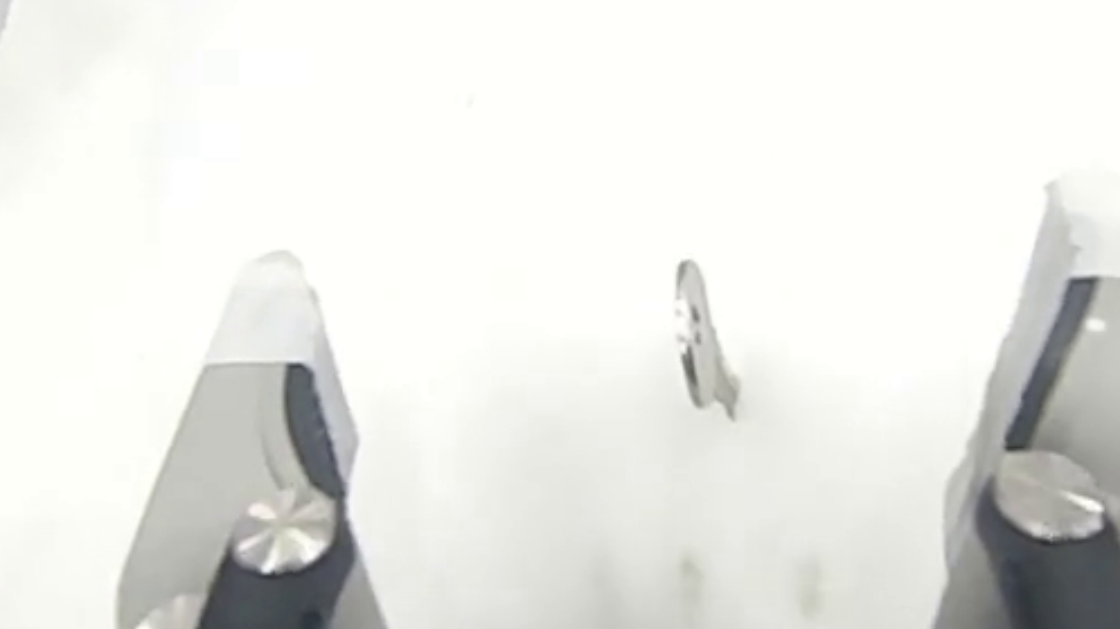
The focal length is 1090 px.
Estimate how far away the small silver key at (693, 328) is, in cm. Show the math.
Real span ≈ 2.2 cm
Opposite edges: (676, 277), (721, 411)
Span in pixels = √((721 - 676)² + (411 - 277)²) = 141 px
Distance = focal length · real span / span in pixels = 1090 · 2.2 / 141 = 17.0 cm
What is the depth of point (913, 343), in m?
0.169
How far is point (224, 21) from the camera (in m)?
0.203
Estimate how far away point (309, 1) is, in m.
0.203
